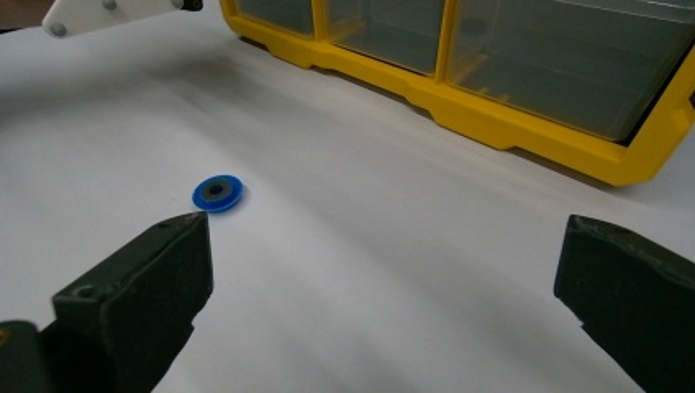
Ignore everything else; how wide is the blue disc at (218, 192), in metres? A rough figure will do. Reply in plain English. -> The width of the blue disc at (218, 192) is 0.03 m.
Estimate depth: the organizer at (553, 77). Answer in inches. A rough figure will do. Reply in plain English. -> The organizer at (553, 77) appears at a camera distance of 8 in.
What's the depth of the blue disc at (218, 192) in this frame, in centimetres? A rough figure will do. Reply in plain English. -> The distance between the lens and the blue disc at (218, 192) is 22 cm.
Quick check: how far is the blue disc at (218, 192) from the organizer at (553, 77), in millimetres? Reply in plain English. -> The 3D distance between the blue disc at (218, 192) and the organizer at (553, 77) comes to 208 mm.
